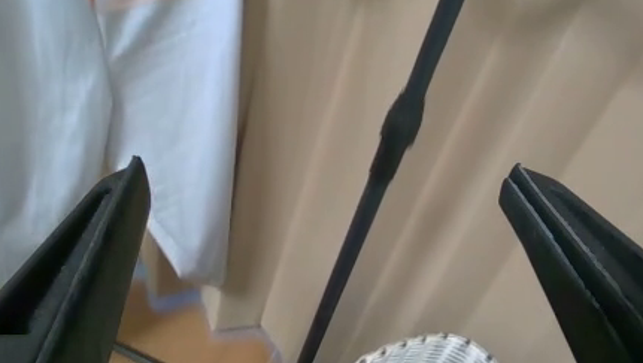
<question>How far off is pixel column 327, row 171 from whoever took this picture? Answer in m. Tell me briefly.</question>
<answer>Approximately 0.814 metres.</answer>
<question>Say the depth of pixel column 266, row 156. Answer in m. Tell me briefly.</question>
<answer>Close to 0.844 metres.</answer>
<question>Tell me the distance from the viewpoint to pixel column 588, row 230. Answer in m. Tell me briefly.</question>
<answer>0.140 metres, roughly.</answer>
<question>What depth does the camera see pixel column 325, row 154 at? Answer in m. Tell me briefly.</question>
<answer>Looks like 0.794 metres.</answer>
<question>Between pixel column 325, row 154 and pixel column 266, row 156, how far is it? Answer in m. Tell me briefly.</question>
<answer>Around 0.115 metres, point to point.</answer>
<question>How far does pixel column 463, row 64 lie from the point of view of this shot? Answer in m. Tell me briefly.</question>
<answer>0.654 metres.</answer>
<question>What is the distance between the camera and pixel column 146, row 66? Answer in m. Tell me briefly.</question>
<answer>Depth: 0.659 metres.</answer>
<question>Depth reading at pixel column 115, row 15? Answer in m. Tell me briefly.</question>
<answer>Estimated at 0.597 metres.</answer>
